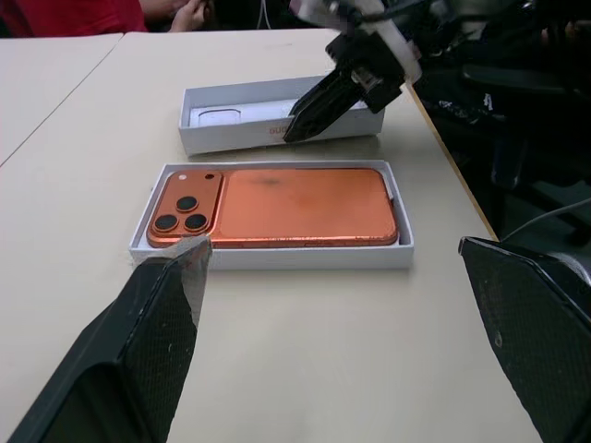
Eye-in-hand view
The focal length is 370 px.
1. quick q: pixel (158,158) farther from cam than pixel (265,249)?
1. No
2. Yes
2
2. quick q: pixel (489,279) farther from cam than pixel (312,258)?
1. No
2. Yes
1
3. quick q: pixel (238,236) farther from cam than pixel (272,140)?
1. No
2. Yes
1
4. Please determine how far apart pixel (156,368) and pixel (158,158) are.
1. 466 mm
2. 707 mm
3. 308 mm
3
